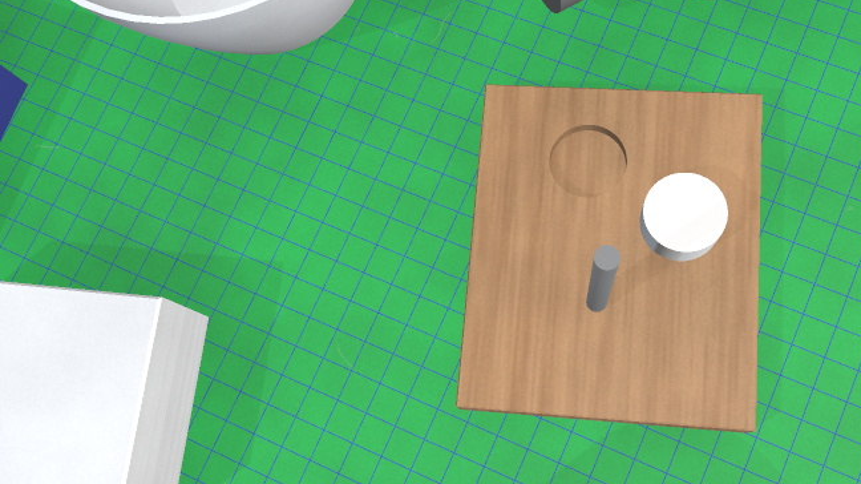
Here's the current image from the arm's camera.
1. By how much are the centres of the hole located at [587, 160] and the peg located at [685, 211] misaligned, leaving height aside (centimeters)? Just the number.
3.4
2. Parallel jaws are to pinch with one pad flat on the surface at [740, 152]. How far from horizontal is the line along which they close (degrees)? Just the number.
90
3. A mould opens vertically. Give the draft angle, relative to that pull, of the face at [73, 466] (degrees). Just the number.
90
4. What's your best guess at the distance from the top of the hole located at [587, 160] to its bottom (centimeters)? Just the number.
0.4
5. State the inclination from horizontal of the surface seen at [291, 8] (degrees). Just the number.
74
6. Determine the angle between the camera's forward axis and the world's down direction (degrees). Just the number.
18
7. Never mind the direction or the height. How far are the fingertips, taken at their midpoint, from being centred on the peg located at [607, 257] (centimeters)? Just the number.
7.3
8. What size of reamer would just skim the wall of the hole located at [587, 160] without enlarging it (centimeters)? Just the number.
2.4
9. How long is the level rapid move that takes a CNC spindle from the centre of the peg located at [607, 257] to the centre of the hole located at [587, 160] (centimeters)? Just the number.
4.4
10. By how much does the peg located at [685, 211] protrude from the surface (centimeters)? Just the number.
1.0
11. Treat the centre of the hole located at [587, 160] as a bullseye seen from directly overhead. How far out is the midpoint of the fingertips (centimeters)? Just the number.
11.7
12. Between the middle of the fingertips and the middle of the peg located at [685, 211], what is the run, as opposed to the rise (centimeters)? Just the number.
10.3
